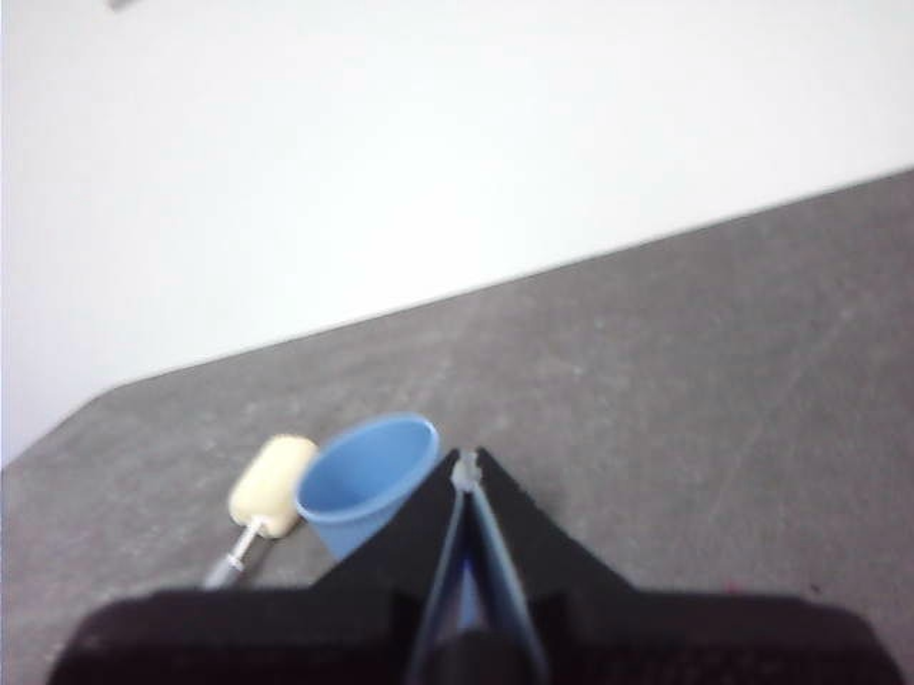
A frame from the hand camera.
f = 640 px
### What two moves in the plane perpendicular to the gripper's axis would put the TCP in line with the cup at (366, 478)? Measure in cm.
6.0 to the left, then 14.1 down

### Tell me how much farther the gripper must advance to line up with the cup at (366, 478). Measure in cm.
20.9

